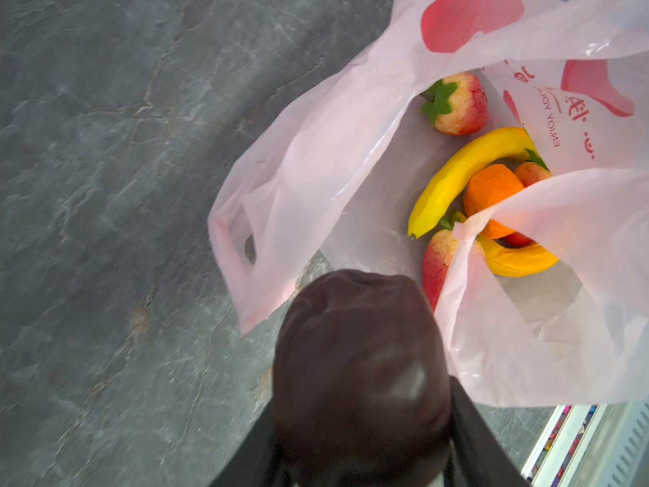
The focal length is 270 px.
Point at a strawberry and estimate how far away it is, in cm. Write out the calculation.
Position in the image: (461, 104)
Edges: (428, 116), (485, 95)
Size in pixels = √((485 - 428)² + (116 - 95)²) = 61 px
Real size ≈ 5.4 cm
Distance = focal length × real size / size in pixels = 270 × 5.4 / 61 = 23.9 cm
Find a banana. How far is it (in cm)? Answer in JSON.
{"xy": [463, 173], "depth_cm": 25.0}
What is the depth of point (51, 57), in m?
0.196
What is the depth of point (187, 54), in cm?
22.0
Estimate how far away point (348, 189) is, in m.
0.136
